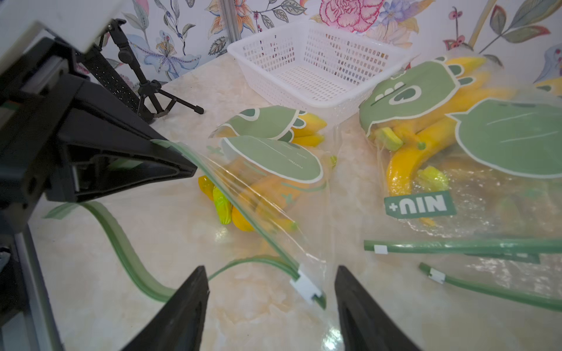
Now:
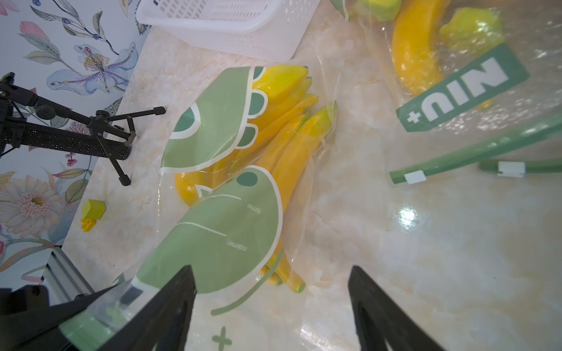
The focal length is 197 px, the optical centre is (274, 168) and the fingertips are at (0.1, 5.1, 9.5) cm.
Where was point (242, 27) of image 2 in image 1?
[306, 99]
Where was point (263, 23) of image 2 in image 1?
[319, 106]
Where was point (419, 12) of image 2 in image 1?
[409, 155]
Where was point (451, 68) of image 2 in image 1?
[419, 193]
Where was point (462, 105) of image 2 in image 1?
[421, 213]
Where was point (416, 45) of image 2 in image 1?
[403, 171]
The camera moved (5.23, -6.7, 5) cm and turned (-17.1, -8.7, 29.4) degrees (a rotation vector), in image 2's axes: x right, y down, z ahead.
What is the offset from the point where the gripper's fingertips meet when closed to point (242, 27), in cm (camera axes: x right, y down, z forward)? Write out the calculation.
Same point in image 1: (306, 99)
Lens distortion: small, but non-square pixels can throw off triangulation
Depth by eye ~ 21.5 cm
Right of the camera ~ -3.5 cm
Down from the camera ~ -14.3 cm
Offset = (right, down, depth) - fingertips = (-3.5, -14.3, 21.5) - (0.1, 5.1, 9.5) = (-3.6, -19.4, 12.0) cm
Is that point where the fingertips would close? no
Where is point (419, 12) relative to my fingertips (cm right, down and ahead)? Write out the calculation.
Same point in image 1: (409, 155)
Lens distortion: small, but non-square pixels can throw off triangulation
Depth by eye ~ 16.8 cm
Right of the camera ~ 12.4 cm
Down from the camera ~ -12.4 cm
Offset = (right, down, depth) - fingertips = (12.4, -12.4, 16.8) - (0.1, 5.1, 9.5) = (12.3, -17.5, 7.3) cm
Is that point where the fingertips would close? no
